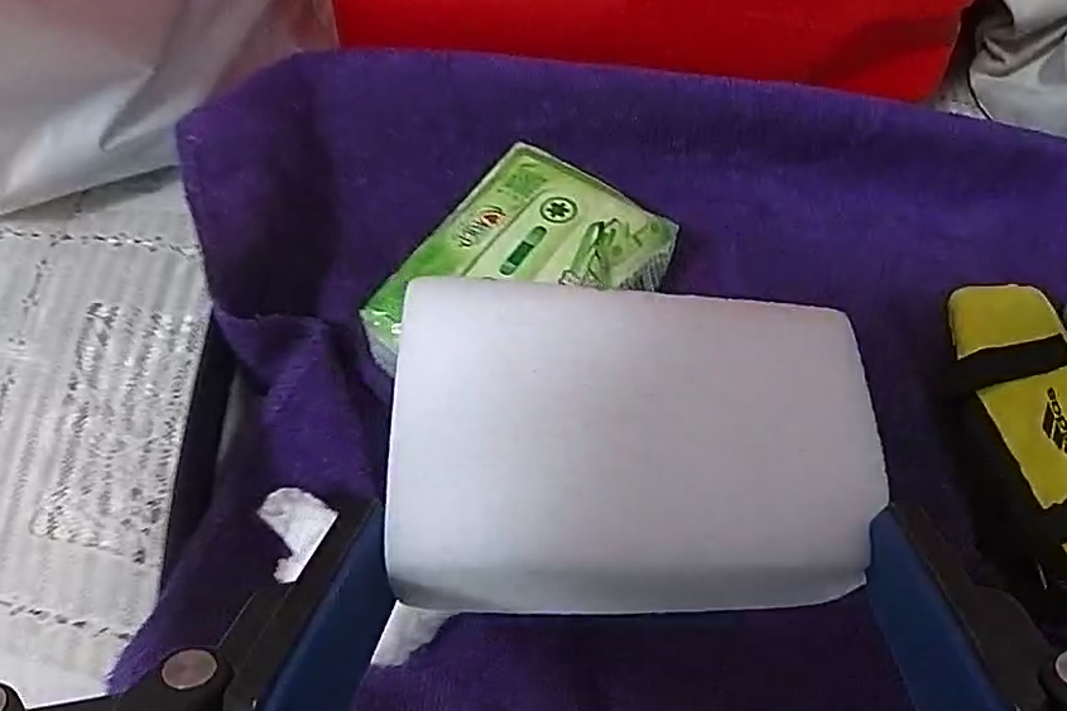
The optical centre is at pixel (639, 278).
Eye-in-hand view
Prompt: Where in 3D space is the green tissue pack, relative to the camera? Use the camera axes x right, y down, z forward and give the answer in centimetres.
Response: (-2.5, -2.4, 20.1)

